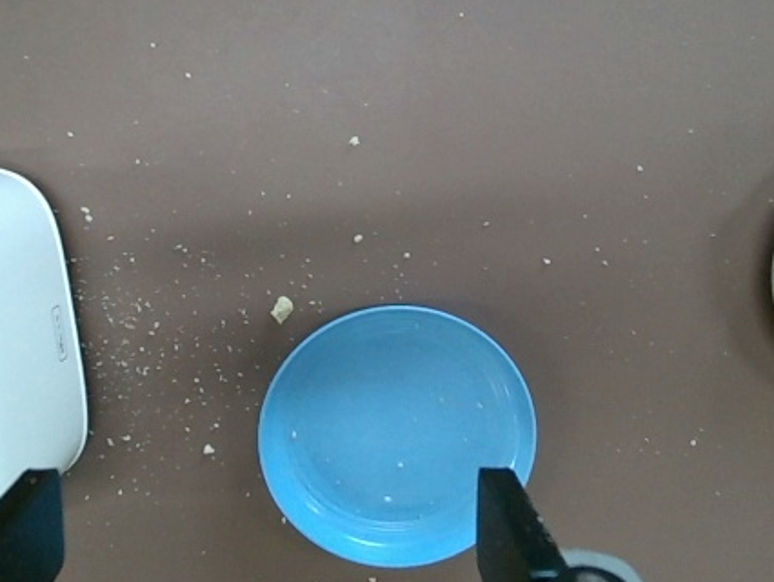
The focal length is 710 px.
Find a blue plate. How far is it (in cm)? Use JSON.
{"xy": [393, 401], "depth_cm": 51.5}
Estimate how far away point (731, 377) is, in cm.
51.9
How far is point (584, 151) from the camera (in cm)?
49.7
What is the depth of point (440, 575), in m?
0.54
